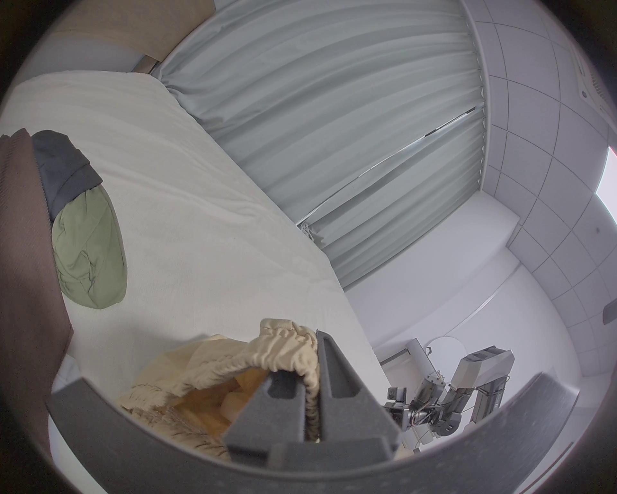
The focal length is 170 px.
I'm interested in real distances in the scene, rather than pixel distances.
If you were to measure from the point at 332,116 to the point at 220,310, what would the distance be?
1.160 meters

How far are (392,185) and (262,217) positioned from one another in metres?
1.183

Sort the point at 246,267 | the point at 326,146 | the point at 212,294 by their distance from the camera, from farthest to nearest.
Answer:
the point at 326,146 → the point at 246,267 → the point at 212,294

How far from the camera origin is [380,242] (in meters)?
1.825

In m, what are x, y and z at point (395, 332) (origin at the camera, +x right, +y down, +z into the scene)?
(1.192, 1.163, 1.962)

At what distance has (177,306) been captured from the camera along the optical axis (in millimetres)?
195

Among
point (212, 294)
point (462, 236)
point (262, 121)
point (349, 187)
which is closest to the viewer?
point (212, 294)

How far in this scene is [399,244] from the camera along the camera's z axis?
1.966 metres

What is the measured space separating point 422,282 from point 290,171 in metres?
2.115

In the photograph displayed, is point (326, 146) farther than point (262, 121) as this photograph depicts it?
Yes

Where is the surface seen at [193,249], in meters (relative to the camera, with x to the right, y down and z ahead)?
(-0.222, 0.004, 0.284)

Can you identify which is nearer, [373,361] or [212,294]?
[212,294]

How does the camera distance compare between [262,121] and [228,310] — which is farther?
[262,121]

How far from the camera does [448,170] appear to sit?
1.379 m

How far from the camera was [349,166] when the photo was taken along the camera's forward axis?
45.26 inches

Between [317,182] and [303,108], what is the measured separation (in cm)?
51.5

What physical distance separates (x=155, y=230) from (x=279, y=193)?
3.342ft

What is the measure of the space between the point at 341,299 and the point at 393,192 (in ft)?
3.435

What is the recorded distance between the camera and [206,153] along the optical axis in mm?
585

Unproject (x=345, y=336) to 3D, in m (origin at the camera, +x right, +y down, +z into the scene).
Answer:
(0.177, 0.422, 0.725)

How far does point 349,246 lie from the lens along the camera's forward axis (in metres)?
1.763

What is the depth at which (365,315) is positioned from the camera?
6.959 ft

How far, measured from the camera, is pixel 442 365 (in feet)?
5.323
